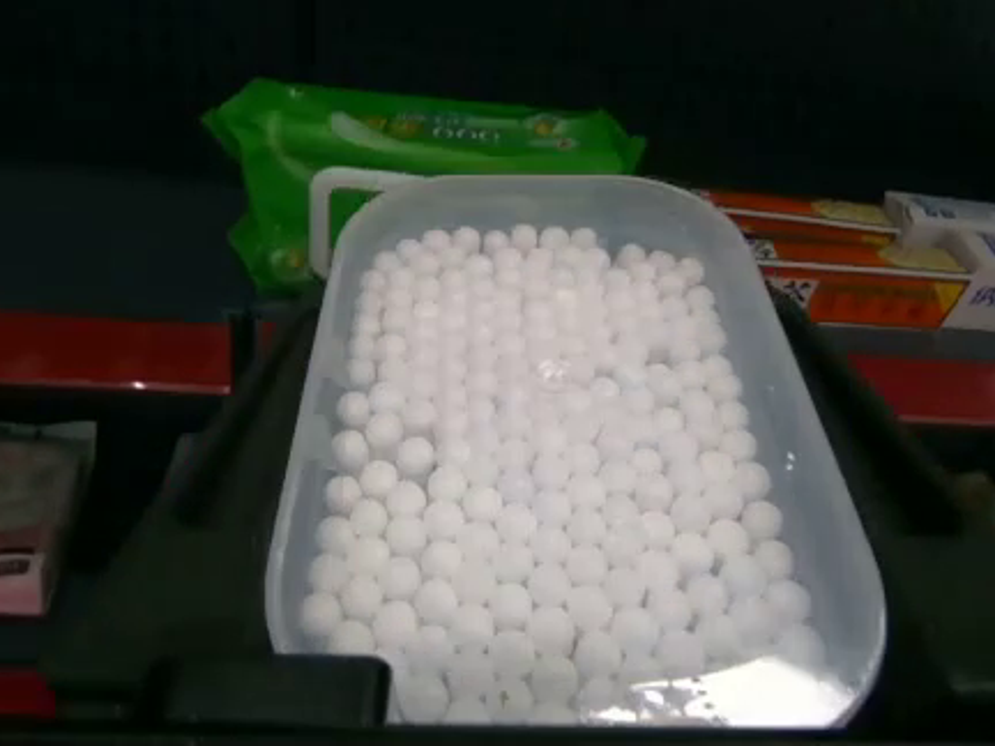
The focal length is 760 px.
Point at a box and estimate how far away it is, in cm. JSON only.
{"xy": [860, 284], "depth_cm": 45.6}
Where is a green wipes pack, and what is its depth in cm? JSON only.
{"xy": [298, 127], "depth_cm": 36.7}
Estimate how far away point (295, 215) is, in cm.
39.0
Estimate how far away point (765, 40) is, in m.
0.642
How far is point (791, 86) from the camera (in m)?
0.667
